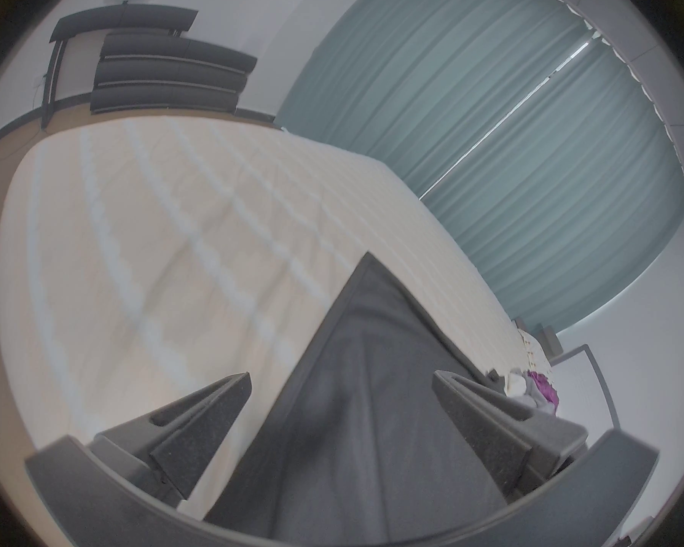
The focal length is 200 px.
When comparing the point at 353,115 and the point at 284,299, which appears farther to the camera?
the point at 353,115

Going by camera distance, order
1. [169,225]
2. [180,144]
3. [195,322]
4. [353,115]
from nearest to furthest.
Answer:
1. [195,322]
2. [169,225]
3. [180,144]
4. [353,115]

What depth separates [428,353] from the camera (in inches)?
10.87

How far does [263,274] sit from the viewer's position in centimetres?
19.1

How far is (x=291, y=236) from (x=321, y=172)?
10.84 inches

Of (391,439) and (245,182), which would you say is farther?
(245,182)

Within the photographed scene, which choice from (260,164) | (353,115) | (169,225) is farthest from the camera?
(353,115)

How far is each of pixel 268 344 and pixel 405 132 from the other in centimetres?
163.7

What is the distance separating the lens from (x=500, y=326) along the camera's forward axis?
746 mm

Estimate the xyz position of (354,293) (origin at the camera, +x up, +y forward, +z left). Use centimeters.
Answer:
(-2.6, 25.0, -1.6)

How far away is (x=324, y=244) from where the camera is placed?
0.279 m

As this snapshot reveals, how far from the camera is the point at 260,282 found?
0.184 m

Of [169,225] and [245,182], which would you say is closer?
[169,225]

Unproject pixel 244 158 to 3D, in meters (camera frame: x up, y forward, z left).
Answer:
(0.200, 0.292, 0.168)

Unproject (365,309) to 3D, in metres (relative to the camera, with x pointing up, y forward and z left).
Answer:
(-0.045, 0.244, -0.030)

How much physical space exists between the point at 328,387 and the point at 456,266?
0.751 meters

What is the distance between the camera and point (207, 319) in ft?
0.443

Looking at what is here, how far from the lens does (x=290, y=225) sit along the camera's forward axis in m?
0.261

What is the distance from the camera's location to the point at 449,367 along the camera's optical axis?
0.960ft

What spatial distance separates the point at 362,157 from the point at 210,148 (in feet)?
2.583

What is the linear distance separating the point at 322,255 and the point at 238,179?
16.8 cm

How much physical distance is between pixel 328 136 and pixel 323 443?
6.381 feet

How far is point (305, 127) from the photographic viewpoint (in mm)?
1600
